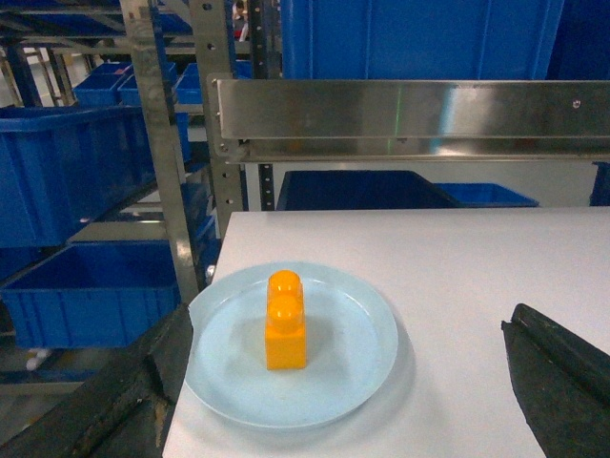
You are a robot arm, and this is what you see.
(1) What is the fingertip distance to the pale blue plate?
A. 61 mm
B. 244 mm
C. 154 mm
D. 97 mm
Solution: B
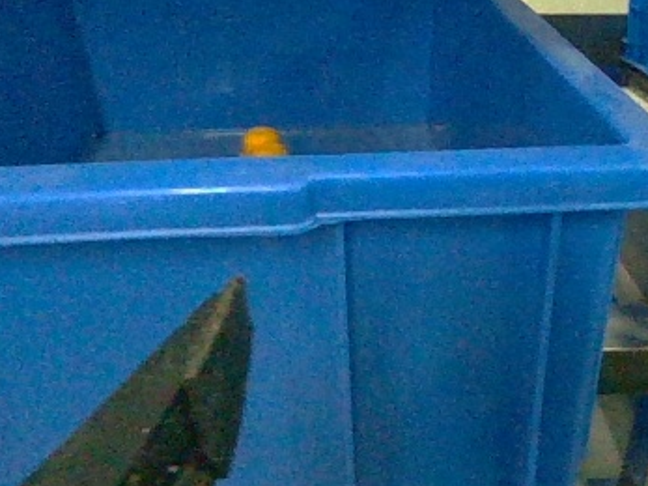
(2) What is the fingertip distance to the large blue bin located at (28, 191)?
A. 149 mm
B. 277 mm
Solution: A
